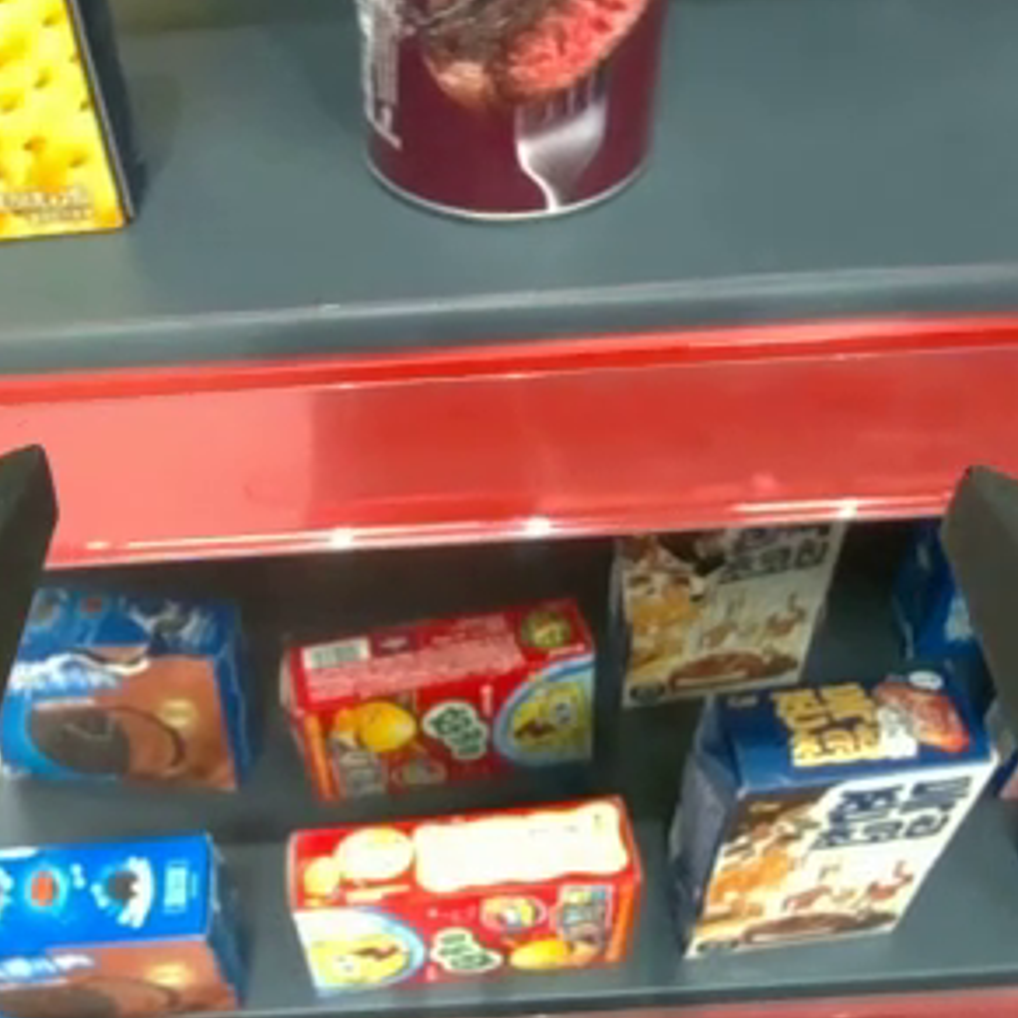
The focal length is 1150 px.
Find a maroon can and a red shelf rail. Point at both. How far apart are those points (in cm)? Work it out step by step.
Maroon can: pixel (505, 5), depth ≈ 21.3 cm
Red shelf rail: pixel (809, 421), depth ≈ 22.9 cm
Difference across the image ≈ 9.8 cm
Depth difference = 22.9 − 21.3 = 1.6 cm
Distance = √(difference across the image² + depth difference²) = √(9.8² + 1.6²) = 9.9 cm
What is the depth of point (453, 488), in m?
0.235
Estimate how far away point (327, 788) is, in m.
0.592
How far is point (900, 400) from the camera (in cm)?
22.7
